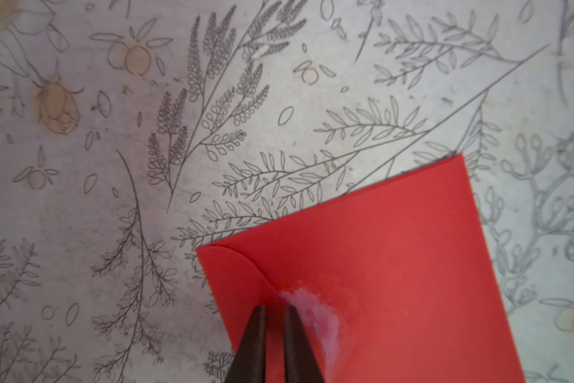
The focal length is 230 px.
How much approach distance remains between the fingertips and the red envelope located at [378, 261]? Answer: The gripper's remaining advance to be level with the red envelope located at [378, 261] is 0.5 centimetres.
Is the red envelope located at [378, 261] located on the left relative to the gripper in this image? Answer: no
